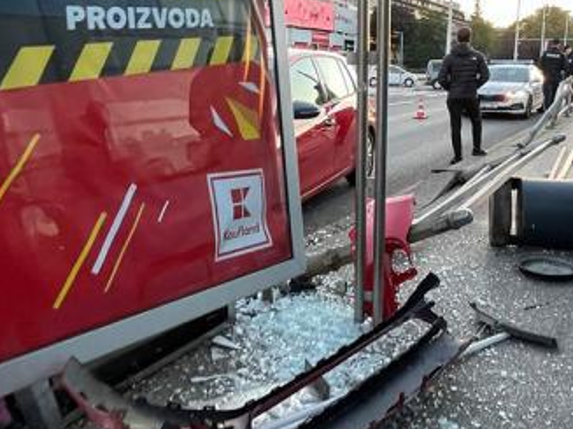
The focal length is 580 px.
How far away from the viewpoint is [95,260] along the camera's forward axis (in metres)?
1.82

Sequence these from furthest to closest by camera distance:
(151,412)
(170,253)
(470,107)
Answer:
(470,107) → (170,253) → (151,412)

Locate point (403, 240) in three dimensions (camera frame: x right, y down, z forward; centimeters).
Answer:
(64, 13, 308)

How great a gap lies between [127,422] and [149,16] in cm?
118

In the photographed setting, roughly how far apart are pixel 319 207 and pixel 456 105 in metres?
3.59

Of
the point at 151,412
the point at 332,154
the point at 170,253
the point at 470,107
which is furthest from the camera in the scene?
the point at 470,107

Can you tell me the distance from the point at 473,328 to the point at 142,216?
1.84 m

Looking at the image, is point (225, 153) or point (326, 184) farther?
point (326, 184)

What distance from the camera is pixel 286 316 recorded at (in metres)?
3.10

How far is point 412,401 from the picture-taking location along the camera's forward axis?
2.32m

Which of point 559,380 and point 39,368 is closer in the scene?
point 39,368

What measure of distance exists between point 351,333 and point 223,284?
0.95 m

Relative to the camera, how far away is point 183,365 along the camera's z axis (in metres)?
2.71

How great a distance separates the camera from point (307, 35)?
1932 inches

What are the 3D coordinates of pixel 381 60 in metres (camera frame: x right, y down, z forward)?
(0.44, -0.71, 2.59)

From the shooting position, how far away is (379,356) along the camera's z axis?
2693 millimetres

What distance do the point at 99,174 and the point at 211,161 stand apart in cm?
44

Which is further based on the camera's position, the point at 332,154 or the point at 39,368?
the point at 332,154

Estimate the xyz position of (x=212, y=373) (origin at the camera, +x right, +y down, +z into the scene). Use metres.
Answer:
(-0.30, 0.68, 2.63)

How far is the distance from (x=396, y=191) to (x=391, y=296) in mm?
4038

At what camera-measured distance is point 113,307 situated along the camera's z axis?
1.88 meters

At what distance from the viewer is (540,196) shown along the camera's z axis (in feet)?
12.9

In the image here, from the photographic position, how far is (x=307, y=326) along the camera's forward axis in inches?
118
